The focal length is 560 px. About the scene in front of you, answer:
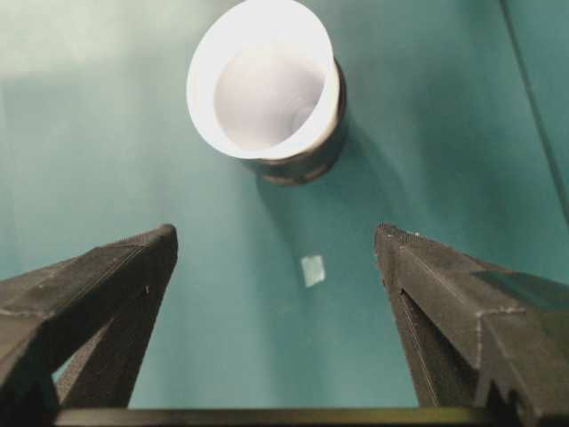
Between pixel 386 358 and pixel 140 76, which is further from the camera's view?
pixel 140 76

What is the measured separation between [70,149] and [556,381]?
367 mm

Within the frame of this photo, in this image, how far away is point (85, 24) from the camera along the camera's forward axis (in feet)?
1.260

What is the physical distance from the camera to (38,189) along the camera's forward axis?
367mm

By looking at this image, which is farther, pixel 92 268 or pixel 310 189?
pixel 310 189

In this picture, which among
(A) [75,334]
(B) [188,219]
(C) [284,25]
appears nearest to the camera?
(A) [75,334]

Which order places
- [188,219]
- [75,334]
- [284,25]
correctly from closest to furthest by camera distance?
1. [75,334]
2. [284,25]
3. [188,219]

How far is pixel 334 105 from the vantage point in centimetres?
27.9

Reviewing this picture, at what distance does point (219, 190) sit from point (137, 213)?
5.5cm

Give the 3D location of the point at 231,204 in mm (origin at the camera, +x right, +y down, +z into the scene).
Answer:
(-40, -22, 348)

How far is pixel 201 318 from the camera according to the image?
1.110ft

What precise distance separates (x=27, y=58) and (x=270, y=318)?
0.823ft

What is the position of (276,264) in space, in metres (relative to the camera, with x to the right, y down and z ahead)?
(-0.012, 0.015, 0.338)

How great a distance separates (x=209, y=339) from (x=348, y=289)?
88 millimetres

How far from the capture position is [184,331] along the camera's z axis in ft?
1.110

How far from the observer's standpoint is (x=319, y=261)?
1.099 feet

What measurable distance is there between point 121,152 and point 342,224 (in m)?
0.153

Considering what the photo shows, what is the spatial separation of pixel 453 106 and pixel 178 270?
19.8 centimetres

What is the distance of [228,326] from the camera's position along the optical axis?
0.335 meters

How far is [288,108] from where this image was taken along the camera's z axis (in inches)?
13.18

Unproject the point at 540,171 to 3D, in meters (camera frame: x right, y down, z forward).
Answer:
(0.145, -0.041, 0.327)

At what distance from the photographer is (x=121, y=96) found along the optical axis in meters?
0.371

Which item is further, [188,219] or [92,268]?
[188,219]
